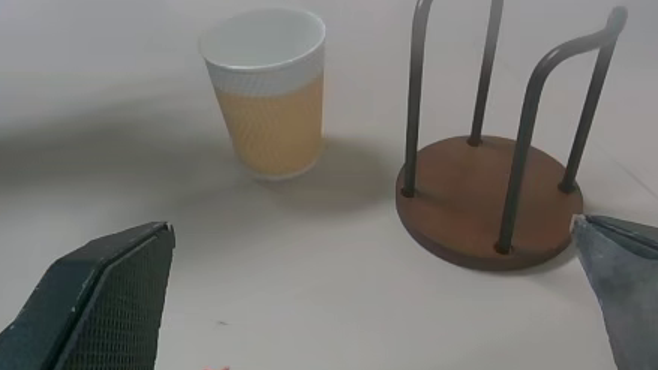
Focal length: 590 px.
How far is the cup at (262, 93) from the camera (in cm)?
35.1
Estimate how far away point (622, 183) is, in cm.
35.1
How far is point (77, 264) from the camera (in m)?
0.076
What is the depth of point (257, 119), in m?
0.335
